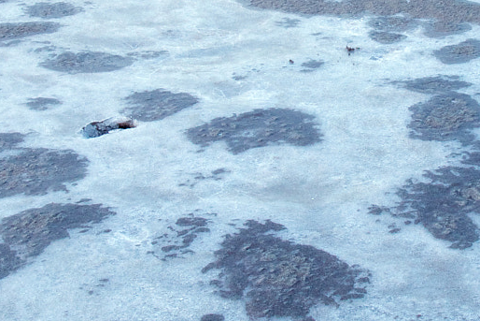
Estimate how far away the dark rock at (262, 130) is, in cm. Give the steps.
Opposite edges: (188, 137), (316, 124)
Actual size: about 25.1 cm
Size in the image = sqrt((316 - 188)^2 + (137 - 124)^2) = 129 px
Focal length: about 1060 px
Distance = focal length * actual size / size in the image = 1060 * 25.1 / 129 = 206.2 cm
